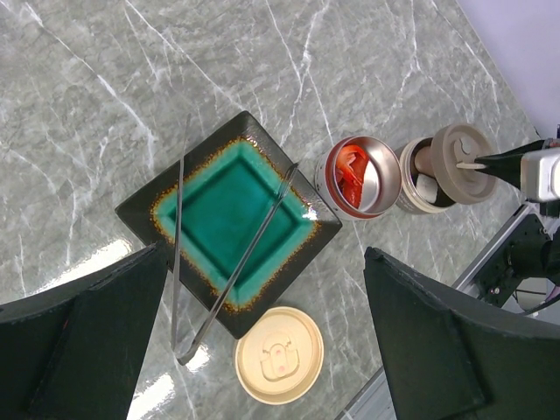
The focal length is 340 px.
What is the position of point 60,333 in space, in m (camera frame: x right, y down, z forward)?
(-0.049, 0.028, 0.077)

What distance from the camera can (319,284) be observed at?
47.5 cm

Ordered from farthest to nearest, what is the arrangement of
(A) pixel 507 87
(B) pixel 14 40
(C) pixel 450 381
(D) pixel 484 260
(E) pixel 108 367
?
(A) pixel 507 87 → (D) pixel 484 260 → (B) pixel 14 40 → (E) pixel 108 367 → (C) pixel 450 381

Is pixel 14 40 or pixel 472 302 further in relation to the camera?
pixel 14 40

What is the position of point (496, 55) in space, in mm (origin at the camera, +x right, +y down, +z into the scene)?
(445, -320, 691)

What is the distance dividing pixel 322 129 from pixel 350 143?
0.186 feet

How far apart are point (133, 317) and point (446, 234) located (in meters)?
0.558

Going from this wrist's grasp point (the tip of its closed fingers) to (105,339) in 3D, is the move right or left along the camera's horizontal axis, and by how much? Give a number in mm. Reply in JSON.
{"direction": "left", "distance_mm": 44}

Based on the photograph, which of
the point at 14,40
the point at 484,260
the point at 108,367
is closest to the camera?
the point at 108,367

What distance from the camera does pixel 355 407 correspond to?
0.469m

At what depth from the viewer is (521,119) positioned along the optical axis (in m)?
0.672

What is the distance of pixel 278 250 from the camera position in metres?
0.448

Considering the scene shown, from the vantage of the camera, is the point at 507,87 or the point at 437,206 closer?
the point at 437,206

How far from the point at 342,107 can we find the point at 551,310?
0.541 meters

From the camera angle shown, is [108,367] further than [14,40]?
No

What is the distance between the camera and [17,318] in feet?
0.228

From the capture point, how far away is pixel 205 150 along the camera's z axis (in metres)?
0.422

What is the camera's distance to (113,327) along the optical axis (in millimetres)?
101

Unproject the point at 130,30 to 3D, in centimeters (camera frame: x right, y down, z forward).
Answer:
(-18.9, -23.3, 43.3)

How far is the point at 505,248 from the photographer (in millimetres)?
594

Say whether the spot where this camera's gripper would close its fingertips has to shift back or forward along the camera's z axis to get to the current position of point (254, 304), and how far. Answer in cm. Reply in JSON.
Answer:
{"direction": "forward", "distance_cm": 27.1}

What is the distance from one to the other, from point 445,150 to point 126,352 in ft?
1.481

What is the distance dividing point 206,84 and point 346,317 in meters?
0.374

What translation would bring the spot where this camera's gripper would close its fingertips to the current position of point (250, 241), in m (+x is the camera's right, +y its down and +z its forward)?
(-0.030, 0.019, 0.290)

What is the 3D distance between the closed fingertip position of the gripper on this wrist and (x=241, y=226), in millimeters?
291

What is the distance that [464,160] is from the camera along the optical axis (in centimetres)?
45.8

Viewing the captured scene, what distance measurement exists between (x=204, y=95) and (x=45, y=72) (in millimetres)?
183
